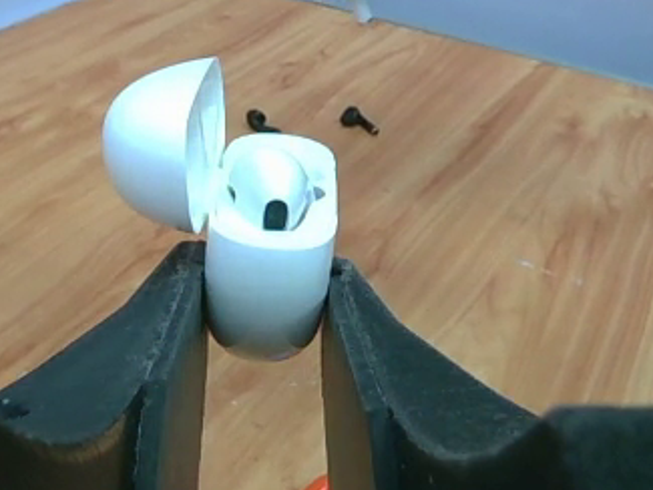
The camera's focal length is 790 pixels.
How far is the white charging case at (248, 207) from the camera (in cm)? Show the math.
Real span ≈ 4.8 cm
Endpoints: (158, 71), (320, 315)
Span in pixels = √((320 − 158)² + (315 − 71)²) = 293 px
Distance = focal length × real span / span in pixels = 790 × 4.8 / 293 = 12.9 cm
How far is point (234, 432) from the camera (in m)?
0.358
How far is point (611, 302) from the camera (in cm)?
43.7
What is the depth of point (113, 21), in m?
0.769
